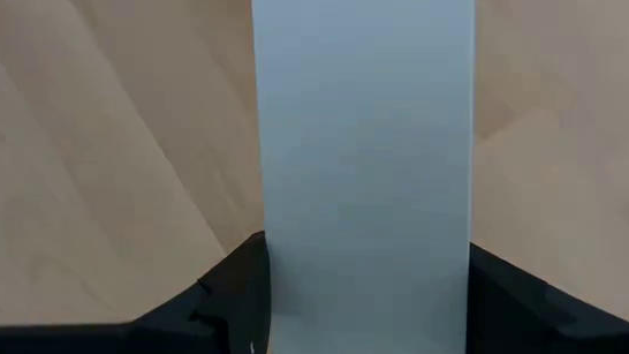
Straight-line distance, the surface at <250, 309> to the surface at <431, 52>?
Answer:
Estimated: 6.8 centimeters.
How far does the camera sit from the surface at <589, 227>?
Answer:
Around 17.5 centimeters.
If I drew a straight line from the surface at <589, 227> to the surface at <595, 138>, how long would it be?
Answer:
They're about 4.3 centimeters apart.
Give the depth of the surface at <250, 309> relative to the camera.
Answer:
Approximately 7.7 centimeters.
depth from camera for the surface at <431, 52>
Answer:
About 8.3 centimeters.
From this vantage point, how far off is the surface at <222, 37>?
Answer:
The camera is 19.2 centimeters from the surface at <222, 37>.
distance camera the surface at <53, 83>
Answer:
It's about 19.3 centimeters away.
